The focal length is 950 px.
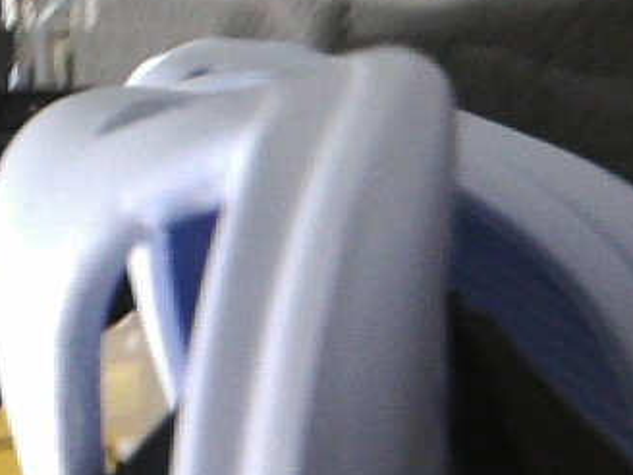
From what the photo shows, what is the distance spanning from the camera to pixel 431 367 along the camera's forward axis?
0.290ft

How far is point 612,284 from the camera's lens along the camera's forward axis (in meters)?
0.149

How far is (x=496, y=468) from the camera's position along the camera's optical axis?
8.8cm

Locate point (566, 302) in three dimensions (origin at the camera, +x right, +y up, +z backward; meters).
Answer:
(0.040, -0.010, -0.153)

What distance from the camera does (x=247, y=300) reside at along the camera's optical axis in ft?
0.303

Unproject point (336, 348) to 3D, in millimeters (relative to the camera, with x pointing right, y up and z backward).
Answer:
(2, -10, -85)

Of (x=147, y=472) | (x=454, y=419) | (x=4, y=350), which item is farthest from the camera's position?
(x=4, y=350)

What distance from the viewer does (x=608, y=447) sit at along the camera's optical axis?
85mm

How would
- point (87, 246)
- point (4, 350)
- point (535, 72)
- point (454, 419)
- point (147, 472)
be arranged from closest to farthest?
point (147, 472) → point (454, 419) → point (87, 246) → point (4, 350) → point (535, 72)

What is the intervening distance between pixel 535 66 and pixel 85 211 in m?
0.108

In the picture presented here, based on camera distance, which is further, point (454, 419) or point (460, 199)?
point (460, 199)

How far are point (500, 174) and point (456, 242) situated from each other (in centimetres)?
1.4

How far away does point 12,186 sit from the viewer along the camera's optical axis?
0.550 ft

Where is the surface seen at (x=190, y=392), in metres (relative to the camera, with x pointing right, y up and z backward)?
(-0.012, -0.015, -0.093)

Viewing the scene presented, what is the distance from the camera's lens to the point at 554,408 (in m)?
0.091

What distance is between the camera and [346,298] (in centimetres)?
8.6

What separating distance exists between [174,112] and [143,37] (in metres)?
0.539

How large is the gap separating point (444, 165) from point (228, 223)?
23 millimetres

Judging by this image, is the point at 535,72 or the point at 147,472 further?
the point at 535,72

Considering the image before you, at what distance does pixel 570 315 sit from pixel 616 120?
1.87 inches

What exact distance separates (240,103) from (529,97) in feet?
0.356

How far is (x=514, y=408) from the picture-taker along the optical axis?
9.1cm

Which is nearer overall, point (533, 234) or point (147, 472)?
point (147, 472)
